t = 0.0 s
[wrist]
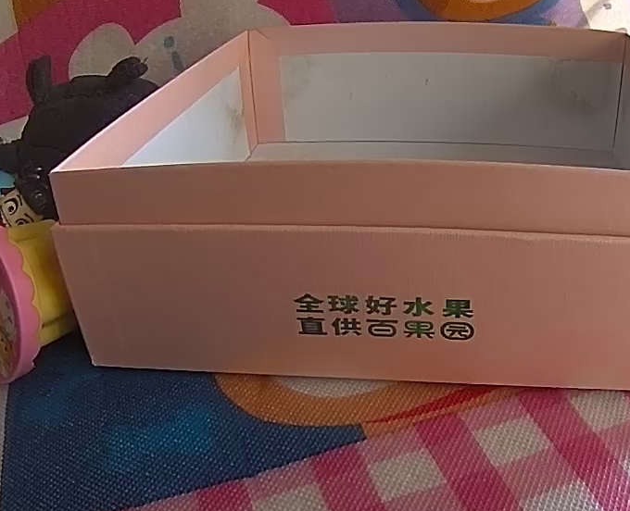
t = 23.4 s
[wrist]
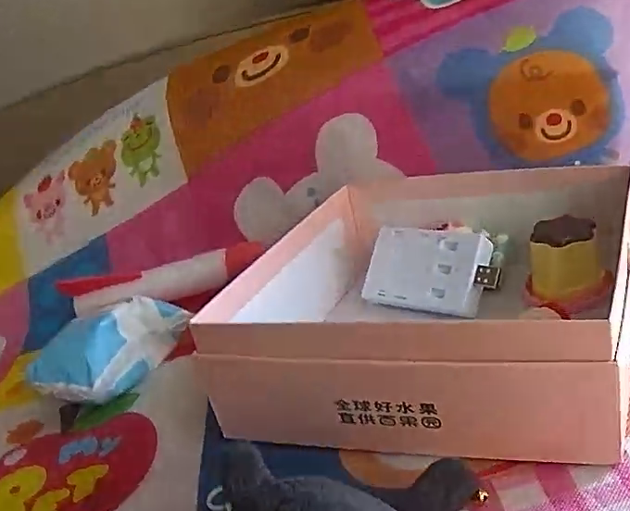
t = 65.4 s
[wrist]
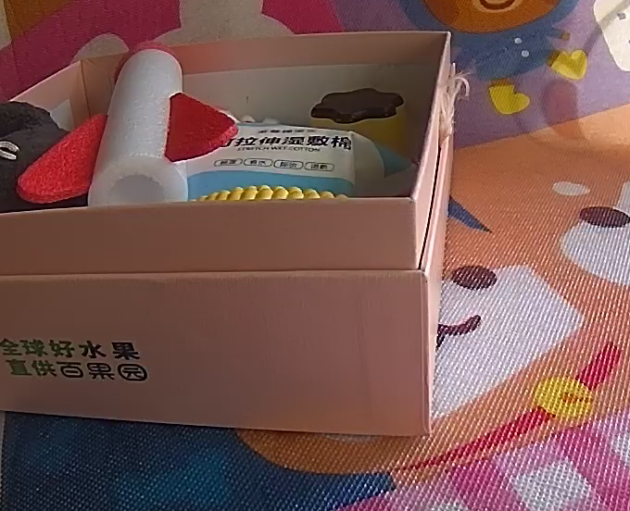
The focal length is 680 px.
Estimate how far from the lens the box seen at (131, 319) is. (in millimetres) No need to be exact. 175 mm
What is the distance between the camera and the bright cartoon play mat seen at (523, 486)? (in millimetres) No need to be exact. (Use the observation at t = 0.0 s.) 157 mm
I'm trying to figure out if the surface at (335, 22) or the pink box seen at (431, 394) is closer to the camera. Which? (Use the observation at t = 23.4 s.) The pink box seen at (431, 394)
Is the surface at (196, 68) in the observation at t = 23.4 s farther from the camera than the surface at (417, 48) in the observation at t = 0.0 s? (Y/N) Y
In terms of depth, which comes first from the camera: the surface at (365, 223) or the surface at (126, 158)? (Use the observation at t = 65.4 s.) The surface at (365, 223)
